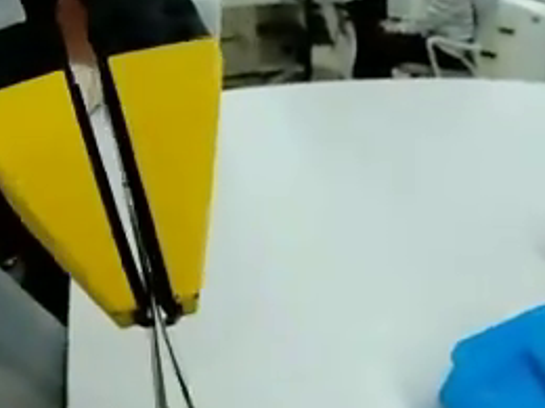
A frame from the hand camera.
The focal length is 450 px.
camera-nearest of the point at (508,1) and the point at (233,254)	The point at (233,254).
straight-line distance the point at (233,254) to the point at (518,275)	29.2 cm.
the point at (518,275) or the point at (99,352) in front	The point at (99,352).
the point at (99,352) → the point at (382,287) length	24.6 cm.
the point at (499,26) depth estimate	293.0 cm.
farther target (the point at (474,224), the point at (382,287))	The point at (474,224).
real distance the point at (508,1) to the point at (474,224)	319.0 cm.
